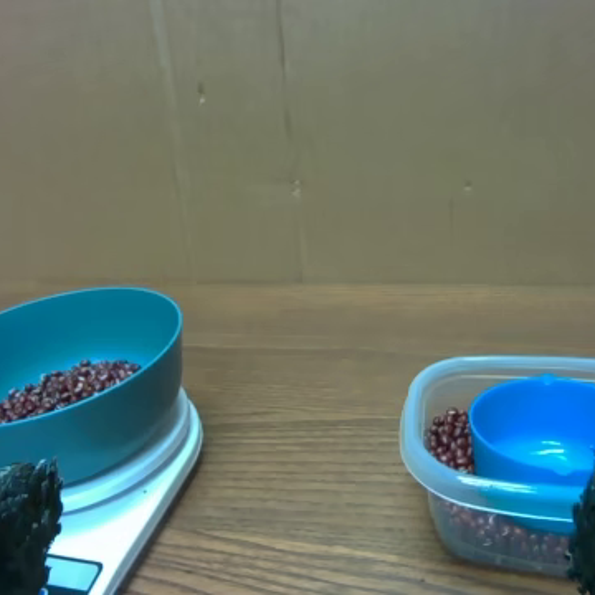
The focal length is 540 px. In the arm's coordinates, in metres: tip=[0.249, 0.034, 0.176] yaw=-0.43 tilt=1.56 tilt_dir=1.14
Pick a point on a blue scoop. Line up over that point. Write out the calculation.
Blue scoop: pixel (547, 418)
Where the gripper would land: below the image
Error right in the image ~ 0.122 m
Error up in the image ~ 0.186 m
Image right, in the arm's axes = (cos(yaw), sin(yaw)) = (cos(-0.43), sin(-0.43)) = (0.909, -0.417)
Image up, in the arm's axes = (-sin(yaw), cos(yaw)) = (0.417, 0.909)
Move = error right * image right + error up * image up = 0.122 * (0.909, -0.417) + 0.186 * (0.417, 0.909) = (0.188, 0.118) m
New position = tip + move = (0.249, 0.034) + (0.188, 0.118) = (0.437, 0.152) m
Distance to move = sqrt(0.188**2 + 0.118**2) = 0.222 m
Already lined up (within 0.02 m)? 0.222 >= 0.02, so no
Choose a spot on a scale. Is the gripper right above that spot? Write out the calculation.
Scale: pixel (118, 503)
Where the gripper would land: below the image
Error right in the image ~ -0.136 m
Error up in the image ~ 0.162 m
Image right, in the arm's axes = (cos(yaw), sin(yaw)) = (cos(-0.43), sin(-0.43)) = (0.909, -0.417)
Image up, in the arm's axes = (-sin(yaw), cos(yaw)) = (0.417, 0.909)
Move = error right * image right + error up * image up = -0.136 * (0.909, -0.417) + 0.162 * (0.417, 0.909) = (-0.056, 0.204) m
New position = tip + move = (0.249, 0.034) + (-0.056, 0.204) = (0.193, 0.238) m
Distance to move = sqrt((-0.056)**2 + 0.204**2) = 0.212 m
Lined up (within 0.02 m)? 0.212 >= 0.02, so no
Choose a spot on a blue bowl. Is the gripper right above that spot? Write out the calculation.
Blue bowl: pixel (114, 323)
Where the gripper would land: below the image
Error right in the image ~ -0.173 m
Error up in the image ~ 0.293 m
Image right, in the arm's axes = (cos(yaw), sin(yaw)) = (cos(-0.43), sin(-0.43)) = (0.909, -0.417)
Image up, in the arm's axes = (-sin(yaw), cos(yaw)) = (0.417, 0.909)
Move = error right * image right + error up * image up = -0.173 * (0.909, -0.417) + 0.293 * (0.417, 0.909) = (-0.035, 0.338) m
New position = tip + move = (0.249, 0.034) + (-0.035, 0.338) = (0.214, 0.372) m
Distance to move = sqrt((-0.035)**2 + 0.338**2) = 0.340 m
Lined up (within 0.02 m)? 0.340 >= 0.02, so no
